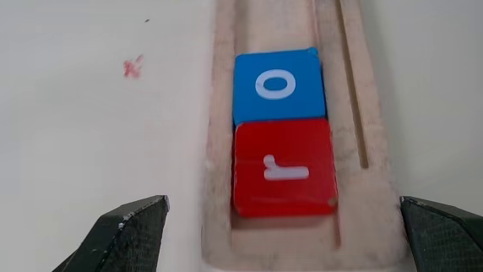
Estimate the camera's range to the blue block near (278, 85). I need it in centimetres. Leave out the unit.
12
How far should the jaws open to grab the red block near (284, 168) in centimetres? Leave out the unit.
3
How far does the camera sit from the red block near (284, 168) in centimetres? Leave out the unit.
10
